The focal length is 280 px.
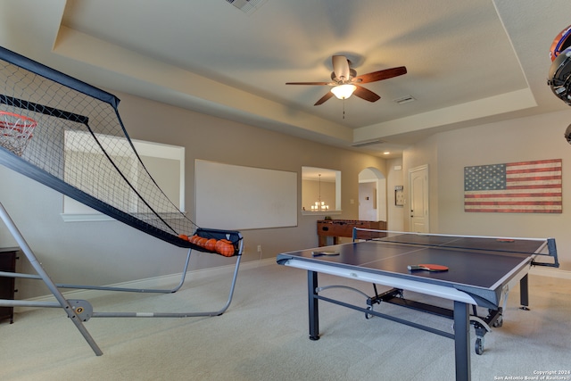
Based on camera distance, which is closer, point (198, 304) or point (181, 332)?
point (181, 332)

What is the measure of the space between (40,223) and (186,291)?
175cm

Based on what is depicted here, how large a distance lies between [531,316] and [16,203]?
17.2 feet

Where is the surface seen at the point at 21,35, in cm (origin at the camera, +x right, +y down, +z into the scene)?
(-231, -136, 246)

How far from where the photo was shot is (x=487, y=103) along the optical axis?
4.39 m

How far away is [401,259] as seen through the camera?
1.92 metres

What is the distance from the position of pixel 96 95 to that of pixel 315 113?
3.68m

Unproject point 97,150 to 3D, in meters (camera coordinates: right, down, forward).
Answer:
(-2.44, -0.52, 3.65)

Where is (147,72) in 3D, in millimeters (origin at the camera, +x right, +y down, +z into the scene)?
(-1580, -1350, 3223)

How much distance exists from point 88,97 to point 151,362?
9.87ft

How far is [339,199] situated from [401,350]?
4.76m

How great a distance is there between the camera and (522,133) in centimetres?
456

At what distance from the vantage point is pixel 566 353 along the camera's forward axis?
201 centimetres

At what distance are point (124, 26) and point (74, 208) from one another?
2.53m

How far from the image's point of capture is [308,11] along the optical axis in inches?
96.8

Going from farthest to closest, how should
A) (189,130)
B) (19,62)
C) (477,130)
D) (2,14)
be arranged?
(477,130) → (189,130) → (2,14) → (19,62)

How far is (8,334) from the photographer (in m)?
2.36

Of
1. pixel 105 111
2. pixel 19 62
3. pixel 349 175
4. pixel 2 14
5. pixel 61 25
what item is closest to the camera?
pixel 19 62

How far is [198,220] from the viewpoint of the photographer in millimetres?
4270

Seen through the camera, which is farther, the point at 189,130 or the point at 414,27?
the point at 189,130

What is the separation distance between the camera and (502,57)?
319cm

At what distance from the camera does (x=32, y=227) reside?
2.97m
